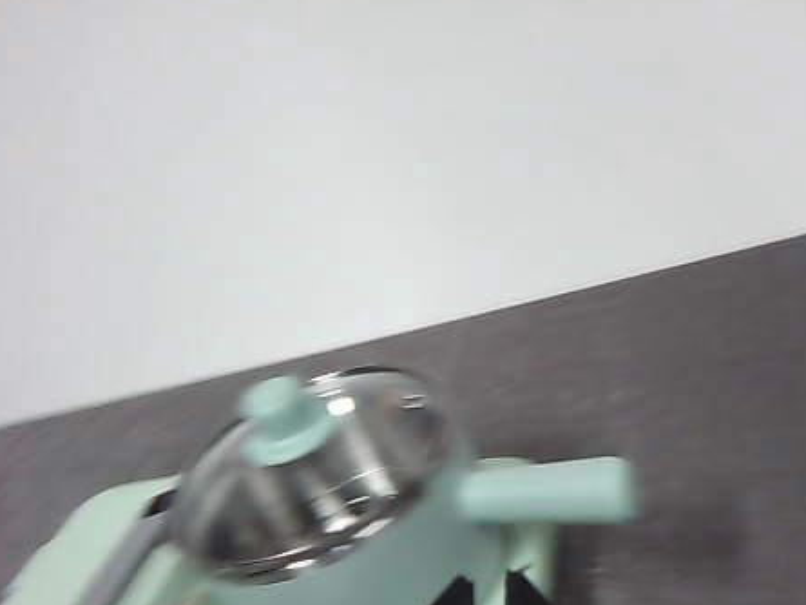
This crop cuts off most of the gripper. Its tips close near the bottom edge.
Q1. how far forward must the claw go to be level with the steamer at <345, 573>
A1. 211 mm

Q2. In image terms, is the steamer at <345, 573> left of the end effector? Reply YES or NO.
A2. YES

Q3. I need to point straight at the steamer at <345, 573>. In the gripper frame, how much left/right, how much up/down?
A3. left by 64 mm / down by 131 mm

